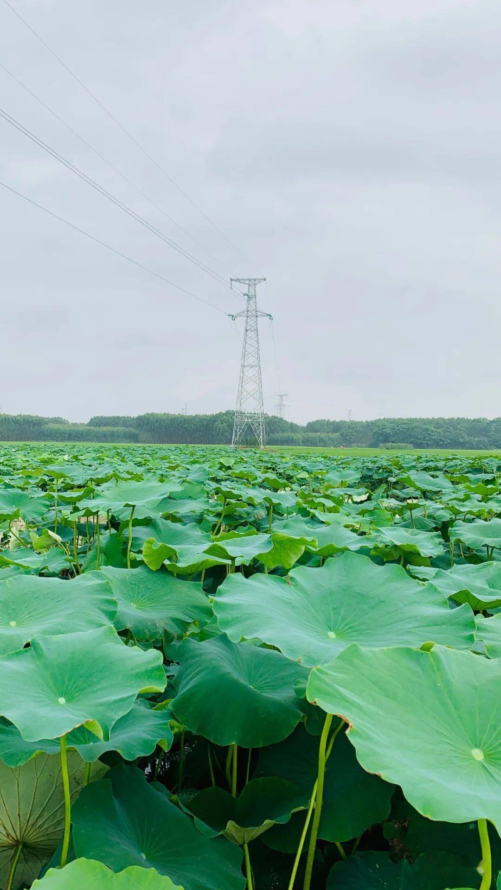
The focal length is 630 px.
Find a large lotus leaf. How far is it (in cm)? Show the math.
Pixel: (340, 610)
Edge pixels: (213, 606), (472, 615)
Size in the image = sqrt((472 - 213)^2 + (615 - 606)^2) = 259 px
Real size ≈ 64.3 cm
Distance = focal length * real size / size in the image = 630 * 64.3 / 259 = 156.4 cm
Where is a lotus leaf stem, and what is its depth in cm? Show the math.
Pixel: (66, 801)
Edge pixels: (64, 735), (64, 865)
Size in the image = 865 - 735 = 130 px
Real size ≈ 23.0 cm
Distance = focal length * real size / size in the image = 630 * 23.0 / 130 = 111.5 cm
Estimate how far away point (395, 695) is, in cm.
110.5
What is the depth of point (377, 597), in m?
1.635
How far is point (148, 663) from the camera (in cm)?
127.2
